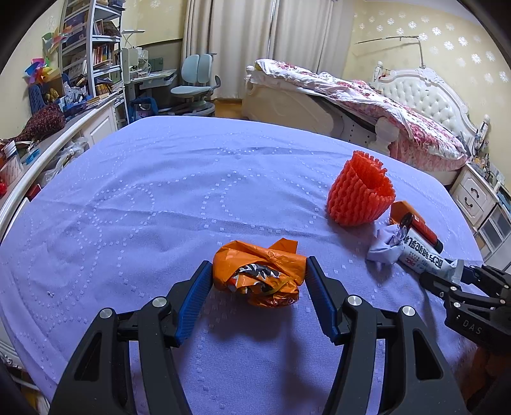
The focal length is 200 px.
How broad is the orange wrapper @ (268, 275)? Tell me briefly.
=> Something like 0.034 m.
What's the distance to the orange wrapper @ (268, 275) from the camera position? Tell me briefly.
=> Roughly 0.100 m.
